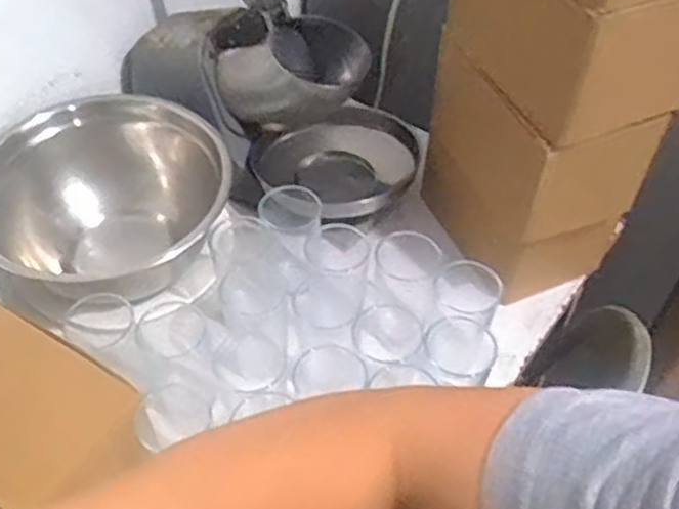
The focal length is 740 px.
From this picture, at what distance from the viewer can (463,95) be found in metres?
0.782

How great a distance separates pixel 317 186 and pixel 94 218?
284mm

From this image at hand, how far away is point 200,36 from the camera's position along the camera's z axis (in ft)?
2.876

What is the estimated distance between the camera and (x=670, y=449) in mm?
252

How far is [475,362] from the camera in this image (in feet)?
2.337

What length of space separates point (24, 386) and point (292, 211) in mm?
372

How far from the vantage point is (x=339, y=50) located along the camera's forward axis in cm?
89.8

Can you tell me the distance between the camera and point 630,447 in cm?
26.1

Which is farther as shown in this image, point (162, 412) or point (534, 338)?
point (534, 338)

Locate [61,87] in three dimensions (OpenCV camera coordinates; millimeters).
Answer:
(-351, -210, 934)

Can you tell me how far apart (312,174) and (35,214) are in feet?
1.137

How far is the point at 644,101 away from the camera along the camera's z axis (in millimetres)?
703

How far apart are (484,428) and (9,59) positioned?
2.575ft

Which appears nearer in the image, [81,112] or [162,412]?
[162,412]

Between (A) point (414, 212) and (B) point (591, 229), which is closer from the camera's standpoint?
(B) point (591, 229)

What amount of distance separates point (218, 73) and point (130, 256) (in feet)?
0.821

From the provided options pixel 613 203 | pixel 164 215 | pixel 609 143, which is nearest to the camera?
pixel 609 143

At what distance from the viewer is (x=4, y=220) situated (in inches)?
30.64

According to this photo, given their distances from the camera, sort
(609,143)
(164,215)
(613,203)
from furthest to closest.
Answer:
1. (164,215)
2. (613,203)
3. (609,143)

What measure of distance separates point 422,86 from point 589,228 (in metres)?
0.445

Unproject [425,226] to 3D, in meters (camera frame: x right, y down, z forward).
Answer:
(0.115, -0.036, 0.993)

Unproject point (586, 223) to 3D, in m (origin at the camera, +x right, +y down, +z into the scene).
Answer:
(0.281, -0.034, 0.852)

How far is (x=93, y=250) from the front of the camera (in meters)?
0.912
